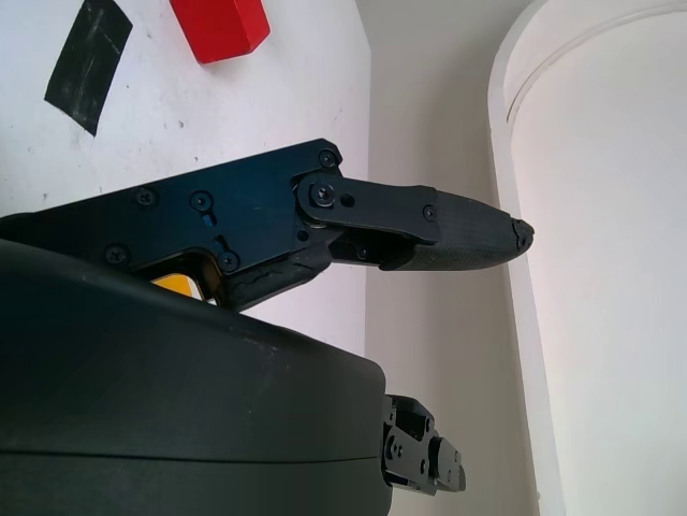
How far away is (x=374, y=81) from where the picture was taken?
4.169 feet

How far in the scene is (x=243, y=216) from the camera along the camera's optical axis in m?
0.084

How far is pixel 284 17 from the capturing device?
48.5cm

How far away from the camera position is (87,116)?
0.220 m

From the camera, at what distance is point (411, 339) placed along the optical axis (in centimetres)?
101.6

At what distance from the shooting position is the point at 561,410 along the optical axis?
0.853 meters

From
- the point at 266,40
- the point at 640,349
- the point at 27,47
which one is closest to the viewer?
the point at 27,47

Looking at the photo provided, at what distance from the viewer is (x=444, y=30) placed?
4.095ft

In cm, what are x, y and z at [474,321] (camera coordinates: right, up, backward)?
(28.7, -14.6, -98.6)

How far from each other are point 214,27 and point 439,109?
98.3 cm

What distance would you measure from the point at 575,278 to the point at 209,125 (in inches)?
33.93

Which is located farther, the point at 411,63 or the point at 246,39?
the point at 411,63

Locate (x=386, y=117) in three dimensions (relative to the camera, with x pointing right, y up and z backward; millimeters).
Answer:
(100, 411, -1223)

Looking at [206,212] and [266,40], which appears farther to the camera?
[266,40]

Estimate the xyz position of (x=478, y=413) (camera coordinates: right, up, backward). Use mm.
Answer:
(274, -334, -915)

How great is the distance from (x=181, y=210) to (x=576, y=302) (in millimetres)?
983

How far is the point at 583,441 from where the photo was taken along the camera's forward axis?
0.828 metres

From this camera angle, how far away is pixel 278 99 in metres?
0.454

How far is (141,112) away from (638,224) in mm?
1016

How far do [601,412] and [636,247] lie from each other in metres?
0.360

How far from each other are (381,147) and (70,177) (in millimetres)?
1053

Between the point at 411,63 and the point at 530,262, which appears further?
the point at 411,63

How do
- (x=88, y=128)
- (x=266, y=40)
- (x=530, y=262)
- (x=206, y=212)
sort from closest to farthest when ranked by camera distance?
(x=206, y=212)
(x=88, y=128)
(x=266, y=40)
(x=530, y=262)
